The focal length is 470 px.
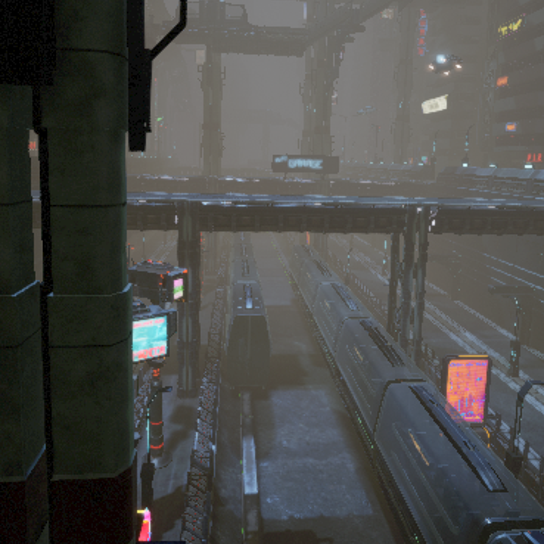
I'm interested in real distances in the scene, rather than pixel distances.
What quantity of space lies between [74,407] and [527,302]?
3892cm

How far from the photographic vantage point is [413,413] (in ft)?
70.8

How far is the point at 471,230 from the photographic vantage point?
28.2 m

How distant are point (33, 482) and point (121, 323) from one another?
2530mm

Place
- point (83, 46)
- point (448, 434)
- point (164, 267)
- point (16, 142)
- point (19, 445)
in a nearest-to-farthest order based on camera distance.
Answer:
point (83, 46), point (16, 142), point (19, 445), point (448, 434), point (164, 267)

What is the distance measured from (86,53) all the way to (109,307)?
10.1 ft

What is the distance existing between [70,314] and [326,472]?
71.4 ft

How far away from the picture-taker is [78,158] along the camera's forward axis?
5.61 m

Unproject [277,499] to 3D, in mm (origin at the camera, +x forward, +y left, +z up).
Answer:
(23084, -291, -10247)

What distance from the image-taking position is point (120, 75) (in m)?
5.52

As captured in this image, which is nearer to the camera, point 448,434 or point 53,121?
point 53,121

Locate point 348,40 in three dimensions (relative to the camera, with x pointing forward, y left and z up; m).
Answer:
(60.89, -10.46, 31.72)

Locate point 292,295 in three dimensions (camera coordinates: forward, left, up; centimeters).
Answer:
(5493, -240, -239)

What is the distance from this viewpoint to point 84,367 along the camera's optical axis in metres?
6.19

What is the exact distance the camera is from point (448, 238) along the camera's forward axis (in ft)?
173

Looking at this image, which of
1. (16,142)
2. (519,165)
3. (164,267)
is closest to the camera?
(16,142)

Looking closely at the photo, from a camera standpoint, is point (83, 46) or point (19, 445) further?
point (19, 445)

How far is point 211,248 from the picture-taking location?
60148mm

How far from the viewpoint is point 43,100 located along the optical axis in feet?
17.6

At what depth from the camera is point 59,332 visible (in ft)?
19.9

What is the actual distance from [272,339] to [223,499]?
20015mm

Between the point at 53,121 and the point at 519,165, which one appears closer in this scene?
the point at 53,121

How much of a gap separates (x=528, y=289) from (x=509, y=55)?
34.1 metres
